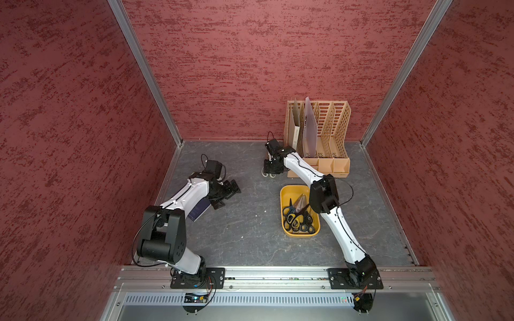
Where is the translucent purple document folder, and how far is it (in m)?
(310, 147), 1.190 m
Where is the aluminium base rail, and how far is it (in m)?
(247, 277), 0.772 m
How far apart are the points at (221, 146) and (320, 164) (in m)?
0.60
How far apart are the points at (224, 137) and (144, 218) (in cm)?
85.2
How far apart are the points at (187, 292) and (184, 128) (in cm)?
85.9
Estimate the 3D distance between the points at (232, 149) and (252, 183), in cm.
27.9
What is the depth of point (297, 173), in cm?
76.2
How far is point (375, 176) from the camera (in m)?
1.13
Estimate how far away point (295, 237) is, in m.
0.85
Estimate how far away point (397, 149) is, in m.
0.98
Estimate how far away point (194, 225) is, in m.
0.89
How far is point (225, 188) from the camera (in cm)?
81.0
